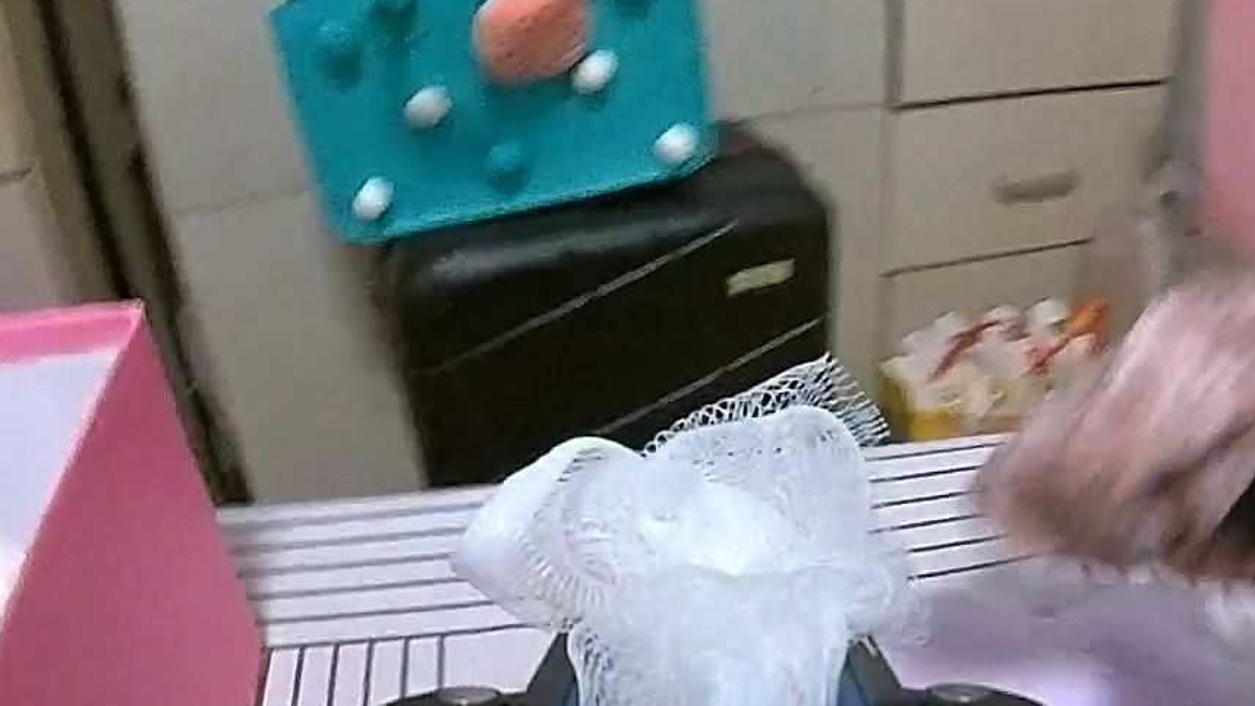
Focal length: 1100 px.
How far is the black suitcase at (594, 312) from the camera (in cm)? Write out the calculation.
Real size ≈ 34.6 cm
Endpoints: (398, 381), (832, 231)
Apparent size = sqrt((832 - 398)^2 + (381 - 231)^2) = 459 px
Depth = focal length * real size / apparent size = 1100 * 34.6 / 459 = 82.9 cm
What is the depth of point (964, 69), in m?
1.015
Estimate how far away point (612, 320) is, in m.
0.801
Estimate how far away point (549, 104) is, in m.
0.742
